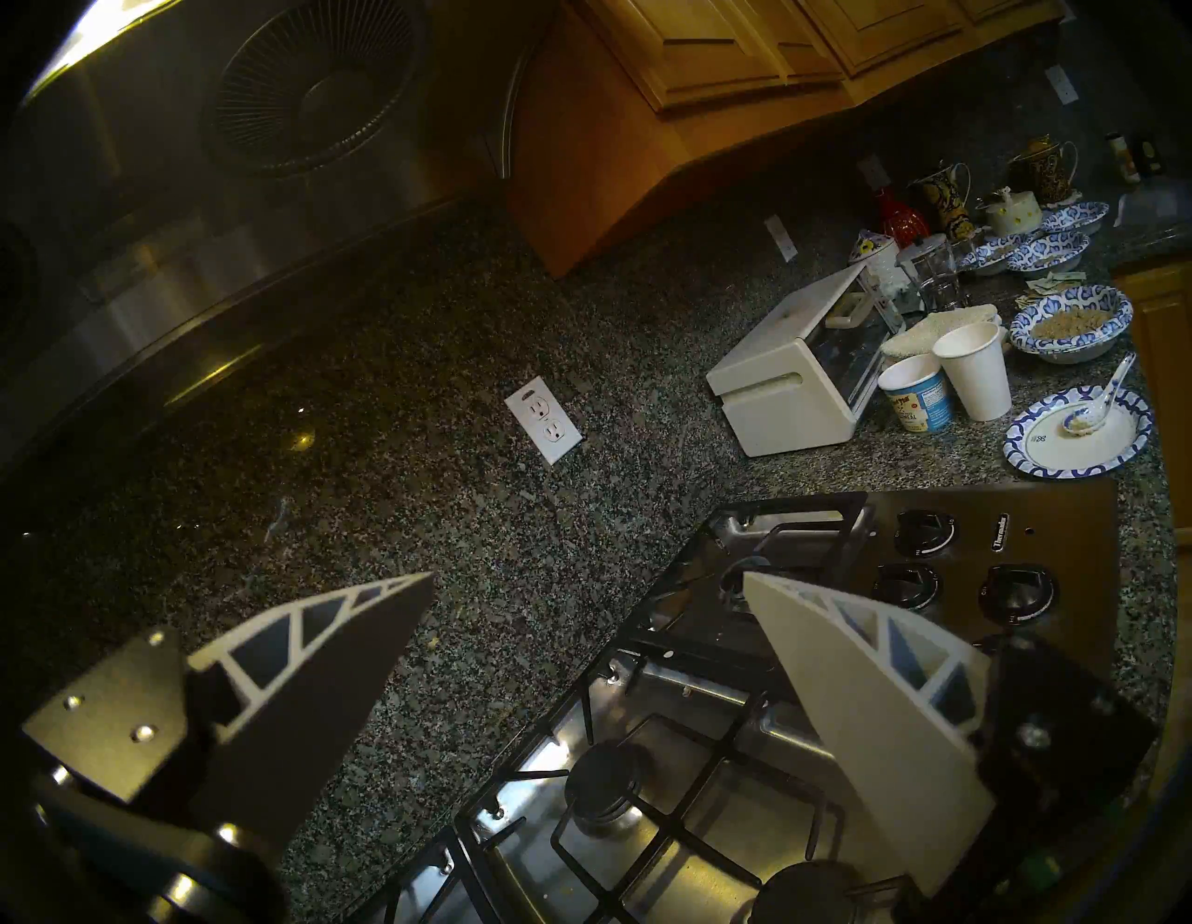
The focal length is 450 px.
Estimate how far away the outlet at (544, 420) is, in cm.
64.3
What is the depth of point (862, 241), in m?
1.14
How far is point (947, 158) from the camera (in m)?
1.10
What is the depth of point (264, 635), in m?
0.07
